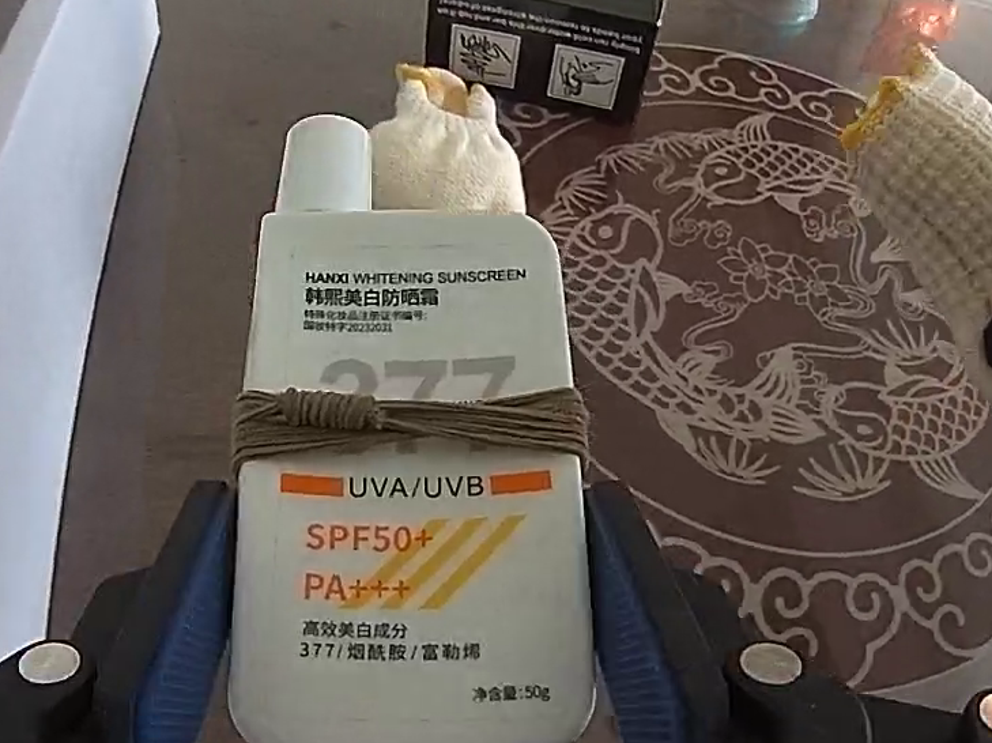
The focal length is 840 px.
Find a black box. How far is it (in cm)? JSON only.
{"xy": [546, 34], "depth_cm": 35.0}
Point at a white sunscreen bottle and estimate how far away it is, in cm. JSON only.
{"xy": [410, 588], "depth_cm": 10.8}
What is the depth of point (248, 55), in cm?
39.6
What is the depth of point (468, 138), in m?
0.30
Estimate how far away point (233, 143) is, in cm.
35.5
